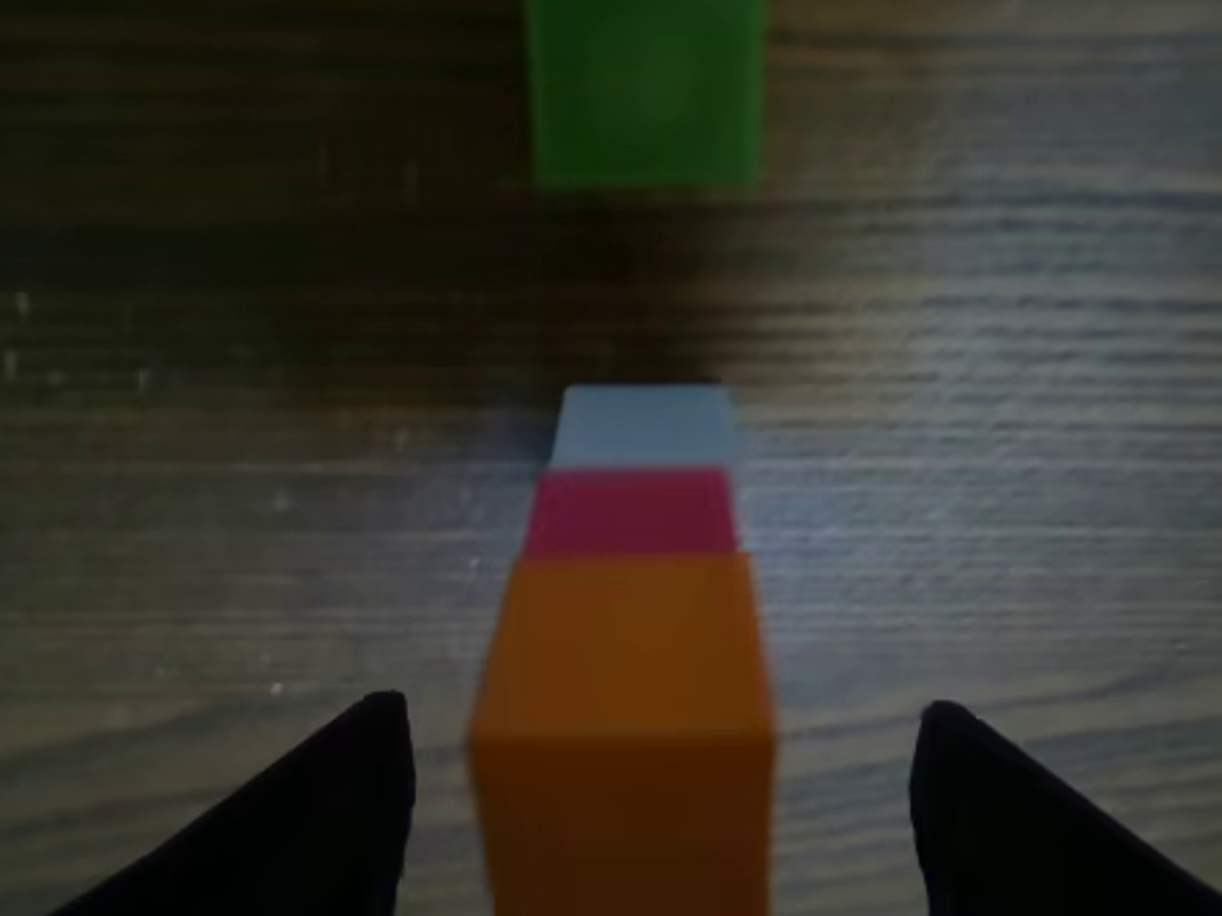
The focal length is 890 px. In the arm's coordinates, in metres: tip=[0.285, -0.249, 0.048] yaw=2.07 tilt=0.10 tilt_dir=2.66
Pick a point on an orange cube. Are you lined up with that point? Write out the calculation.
Orange cube: pixel (624, 709)
Going straight down, the gripper lands at: (652, 754)
Offset right in the picture ≈ -0.002 m
Offset up in the picture ≈ 0.018 m
Picture right, in the arm's axes = (cos(yaw), sin(yaw)) = (cos(2.07), sin(2.07)) = (-0.479, 0.878)
Picture up, in the arm's axes = (-sin(yaw), cos(yaw)) = (-0.878, -0.479)
Move = offset right × picture right + offset up × picture up = -0.002 × (-0.479, 0.878) + 0.018 × (-0.878, -0.479) = (-0.015, -0.010) m
Goal = tip + move = (0.285, -0.249) + (-0.015, -0.010) = (0.270, -0.259) m
Distance to move = √((-0.015)² + (-0.010)²) = 0.018 m
Lined up (within 0.02 m)? 0.018 < 0.02, so yes
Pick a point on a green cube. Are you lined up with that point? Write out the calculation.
Green cube: pixel (649, 9)
Going straight down, the gripper lands at: (652, 754)
Offset right in the picture ≈ 0.001 m
Offset up in the picture ≈ 0.075 m
Picture right, in the arm's axes = (cos(yaw), sin(yaw)) = (cos(2.07), sin(2.07)) = (-0.479, 0.878)
Picture up, in the arm's axes = (-sin(yaw), cos(yaw)) = (-0.878, -0.479)
Move = offset right × picture right + offset up × picture up = 0.001 × (-0.479, 0.878) + 0.075 × (-0.878, -0.479) = (-0.066, -0.035) m
Goal = tip + move = (0.285, -0.249) + (-0.066, -0.035) = (0.219, -0.284) m
Distance to move = √((-0.066)² + (-0.035)²) = 0.075 m
Lined up (within 0.02 m)? 0.075 ≥ 0.02, so no
